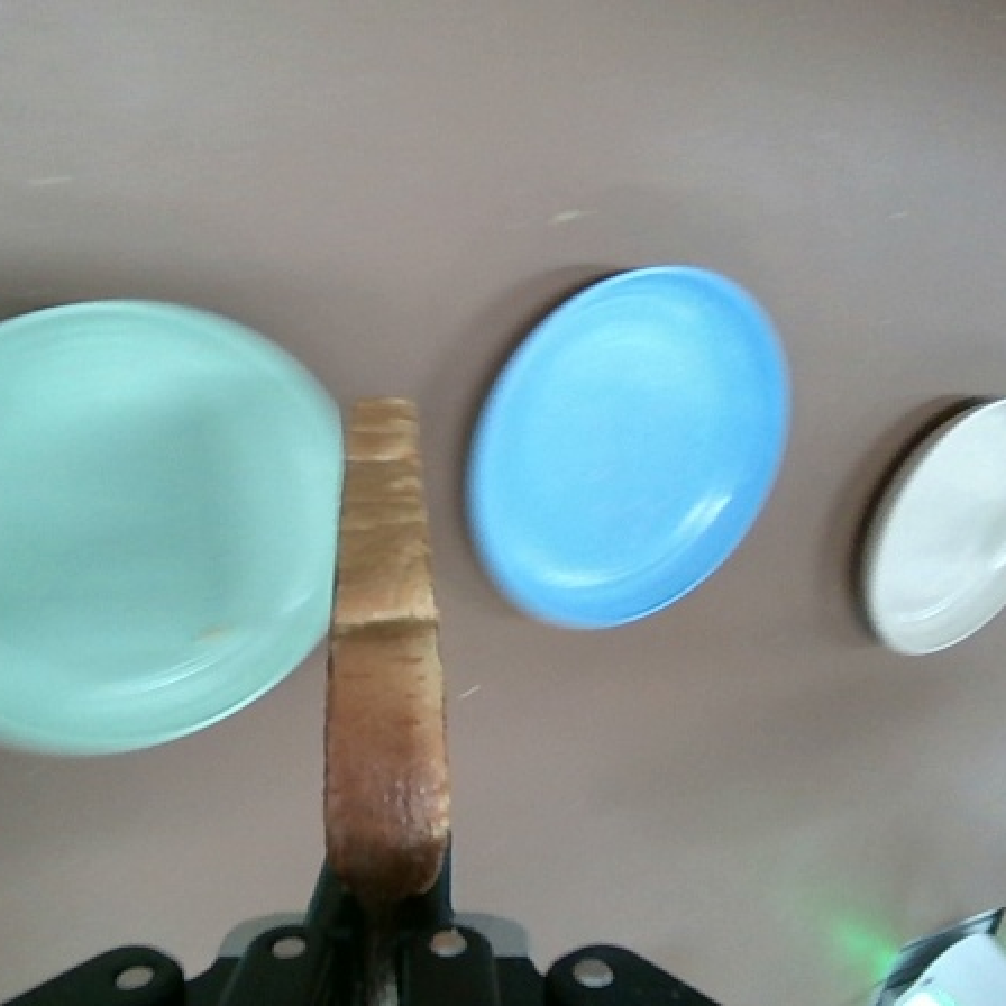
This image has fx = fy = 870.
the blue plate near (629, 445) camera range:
47.3 centimeters
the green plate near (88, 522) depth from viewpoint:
37.4 centimeters
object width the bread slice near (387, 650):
1.7 centimeters
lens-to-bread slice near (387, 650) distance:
13.4 centimeters
